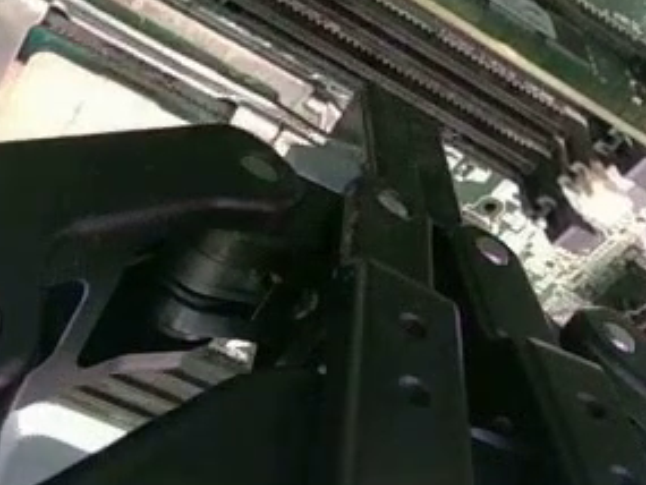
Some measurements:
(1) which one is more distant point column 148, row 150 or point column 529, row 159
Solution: point column 529, row 159
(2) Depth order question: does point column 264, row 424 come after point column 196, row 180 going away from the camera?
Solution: nope
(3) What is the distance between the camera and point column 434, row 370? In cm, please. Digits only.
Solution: 8.7
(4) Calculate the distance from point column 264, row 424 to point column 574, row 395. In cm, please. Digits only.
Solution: 3.3
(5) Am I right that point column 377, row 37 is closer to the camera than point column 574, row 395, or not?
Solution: nope
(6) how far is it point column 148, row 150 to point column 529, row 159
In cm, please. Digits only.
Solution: 10.1
